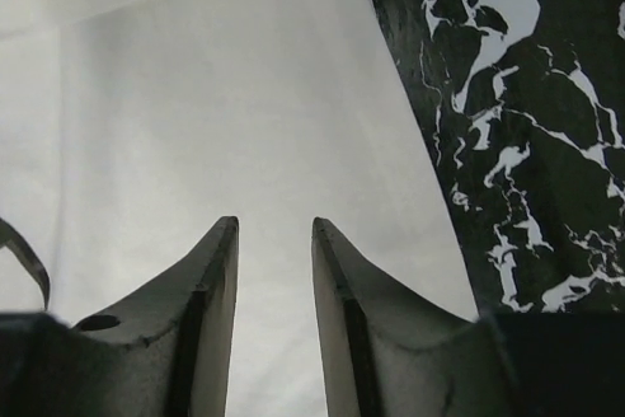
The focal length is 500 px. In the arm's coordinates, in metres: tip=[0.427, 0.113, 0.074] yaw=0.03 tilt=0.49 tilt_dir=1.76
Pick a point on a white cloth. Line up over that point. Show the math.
White cloth: pixel (137, 42)
Where the gripper would land: (288, 150)
Offset right in the picture ≈ -0.060 m
Offset up in the picture ≈ 0.045 m
Picture right, in the arm's axes = (cos(yaw), sin(yaw)) = (cos(0.03), sin(0.03)) = (1.000, 0.030)
Picture up, in the arm's axes = (-sin(yaw), cos(yaw)) = (-0.030, 1.000)
Move = offset right × picture right + offset up × picture up = -0.060 × (1.000, 0.030) + 0.045 × (-0.030, 1.000) = (-0.061, 0.043) m
New position = tip + move = (0.427, 0.113) + (-0.061, 0.043) = (0.366, 0.156) m
Length of the move = √((-0.061)² + 0.043²) = 0.075 m
Lined up to begin with (within 0.02 m)? 0.075 ≥ 0.02, so no
